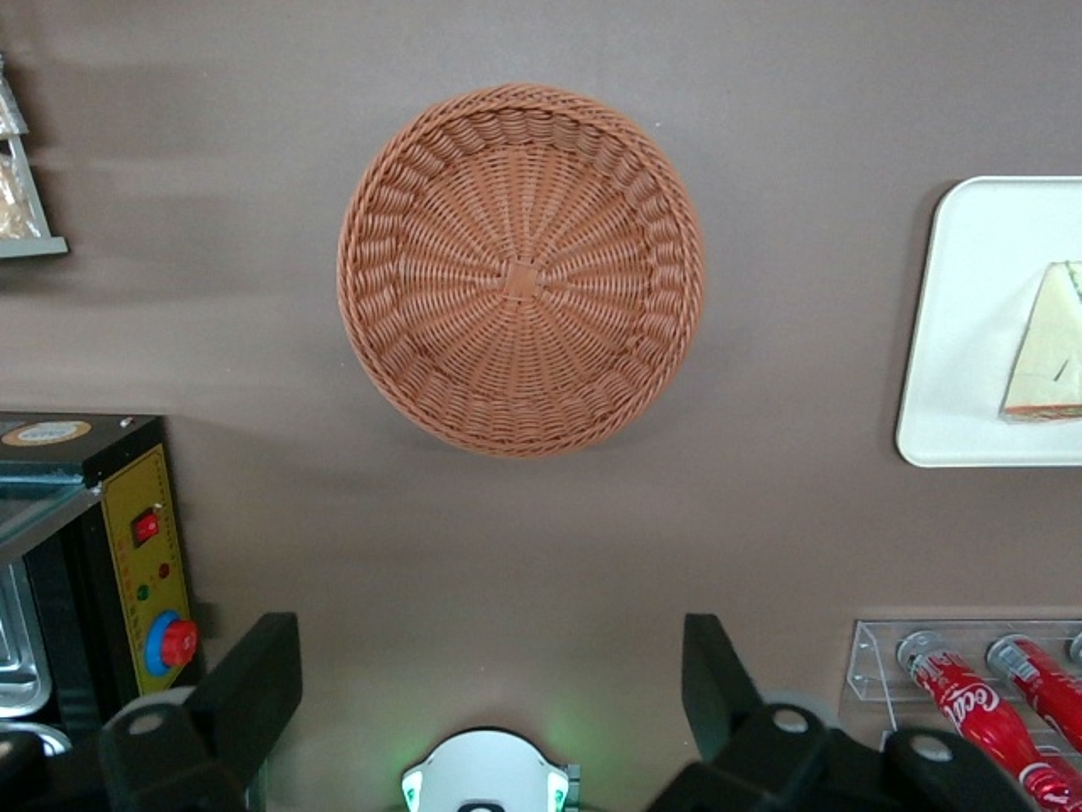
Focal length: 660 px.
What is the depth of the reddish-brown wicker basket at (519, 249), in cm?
52.1
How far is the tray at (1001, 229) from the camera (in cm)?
61.9
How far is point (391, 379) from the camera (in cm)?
55.4
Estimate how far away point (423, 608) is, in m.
0.680
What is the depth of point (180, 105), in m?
0.527
